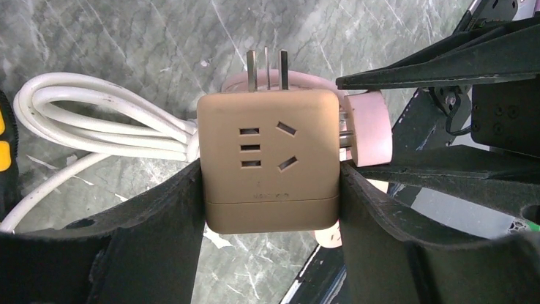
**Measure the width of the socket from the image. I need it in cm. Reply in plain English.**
Around 5.3cm, I'd say.

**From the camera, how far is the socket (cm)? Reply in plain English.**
Around 12.1cm.

